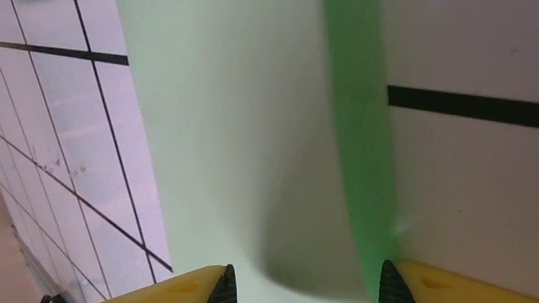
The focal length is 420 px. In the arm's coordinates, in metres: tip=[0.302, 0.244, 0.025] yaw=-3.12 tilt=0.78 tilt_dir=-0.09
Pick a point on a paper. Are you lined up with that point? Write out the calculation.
Paper: pixel (227, 64)
Spot straight below the gripper: (350, 253)
Error right in the image ≈ -0.041 m
Error up in the image ≈ 0.042 m
Image right, in the arm's axes = (cos(yaw), sin(yaw)) = (cos(-3.12), sin(-3.12)) = (-1.000, -0.022)
Image up, in the arm's axes = (-sin(yaw), cos(yaw)) = (0.022, -1.000)
Move = error right × image right + error up × image up = -0.041 × (-1.000, -0.022) + 0.042 × (0.022, -1.000) = (0.042, -0.041) m
New position = tip + move = (0.302, 0.244) + (0.042, -0.041) = (0.344, 0.203) m
Distance to move = √(0.042² + (-0.041)²) = 0.059 m
Lined up (within 0.02 m)? 0.059 ≥ 0.02, so no
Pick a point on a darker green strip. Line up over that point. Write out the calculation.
Darker green strip: pixel (355, 85)
Spot straight below the gripper: (350, 253)
Error right in the image ≈ 0.002 m
Error up in the image ≈ 0.044 m
Image right, in the arm's axes = (cos(yaw), sin(yaw)) = (cos(-3.12), sin(-3.12)) = (-1.000, -0.022)
Image up, in the arm's axes = (-sin(yaw), cos(yaw)) = (0.022, -1.000)
Move = error right × image right + error up × image up = 0.002 × (-1.000, -0.022) + 0.044 × (0.022, -1.000) = (-0.001, -0.044) m
New position = tip + move = (0.302, 0.244) + (-0.001, -0.044) = (0.301, 0.200) m
Distance to move = √((-0.001)² + (-0.044)²) = 0.044 m
Lined up to begin with (within 0.02 m)? 0.044 ≥ 0.02, so no
